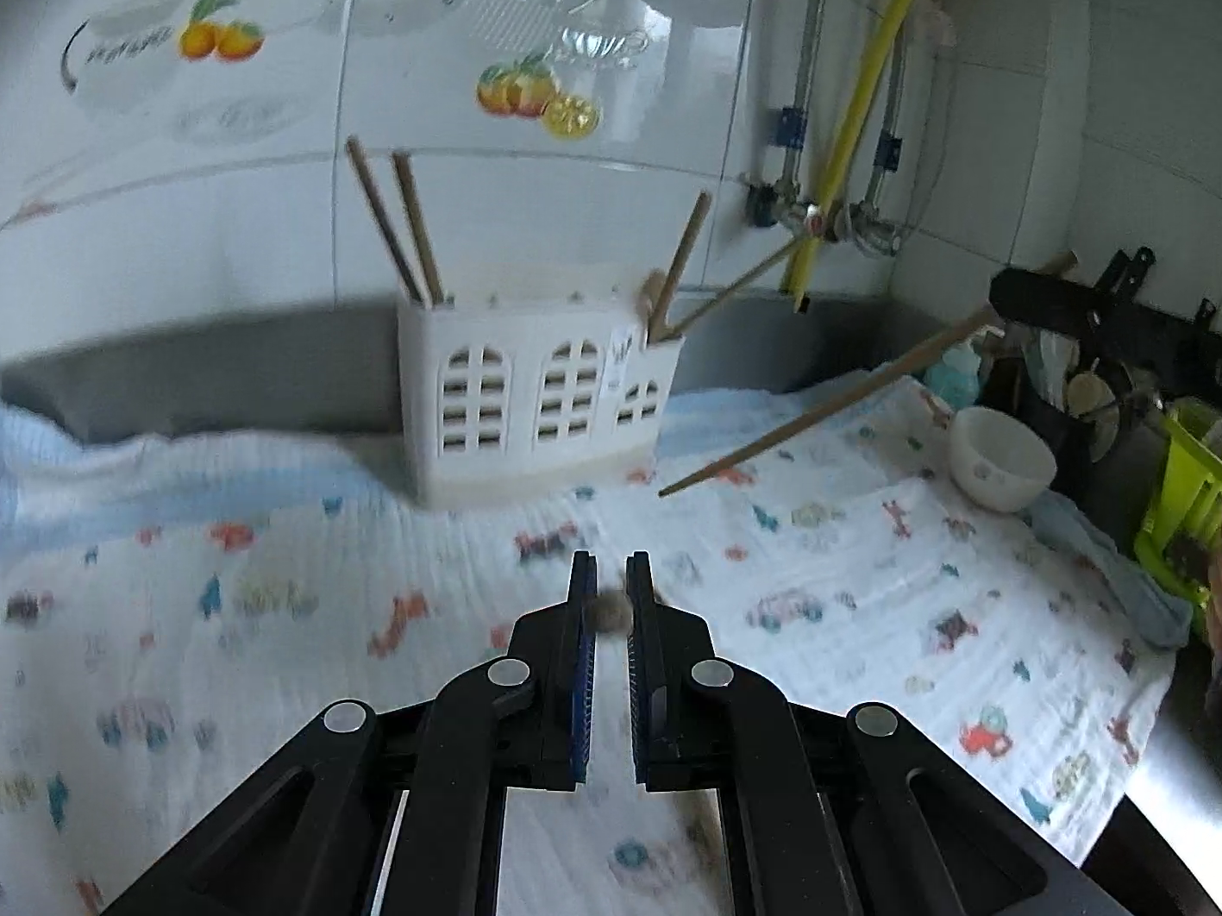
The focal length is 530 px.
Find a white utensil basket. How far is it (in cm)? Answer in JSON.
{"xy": [534, 392], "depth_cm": 31.9}
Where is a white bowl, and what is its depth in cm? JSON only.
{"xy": [1018, 461], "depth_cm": 44.0}
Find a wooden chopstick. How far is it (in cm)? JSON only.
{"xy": [404, 266], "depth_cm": 25.4}
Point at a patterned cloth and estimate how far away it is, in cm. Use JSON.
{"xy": [203, 636], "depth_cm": 20.8}
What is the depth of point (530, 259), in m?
0.405
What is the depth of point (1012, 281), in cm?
13.0
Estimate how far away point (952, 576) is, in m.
0.337
